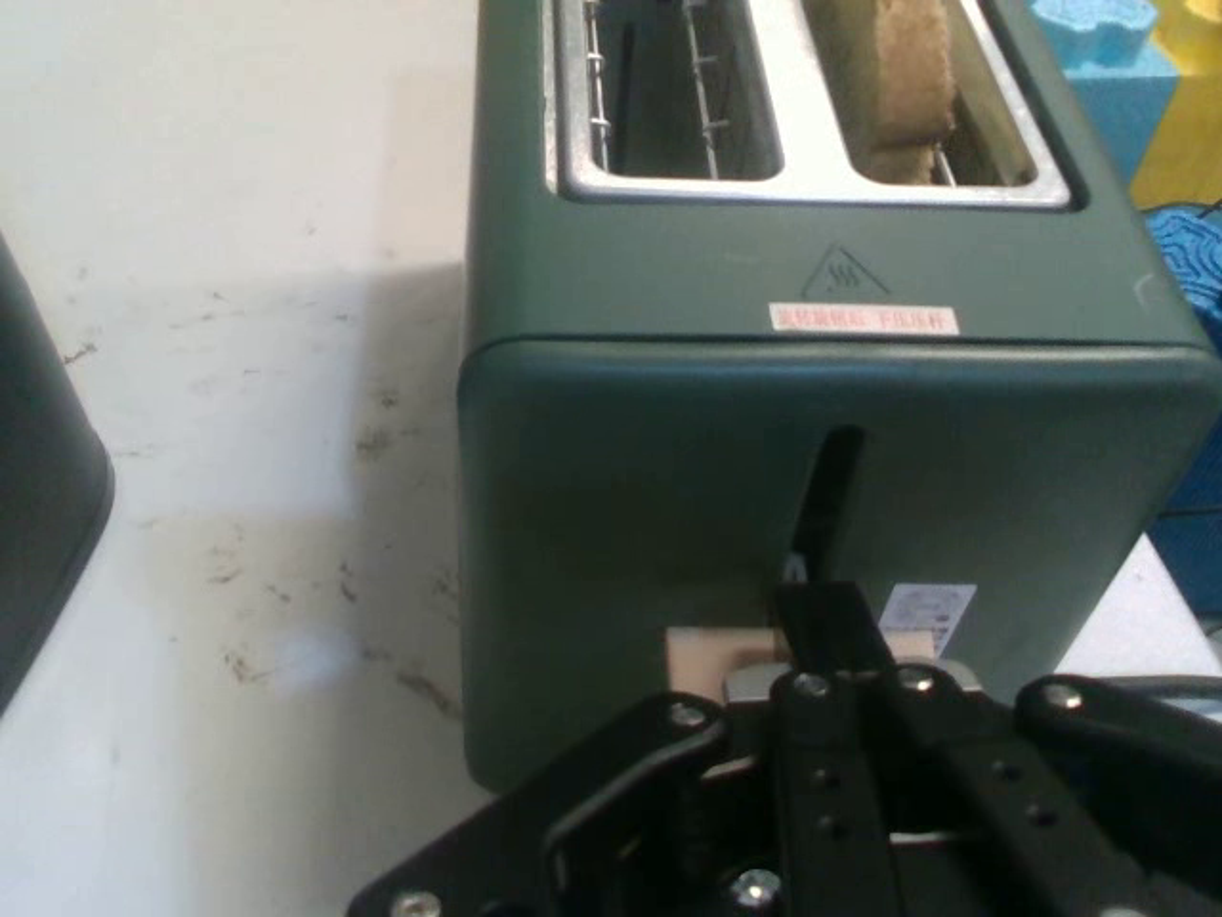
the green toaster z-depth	18.0 cm
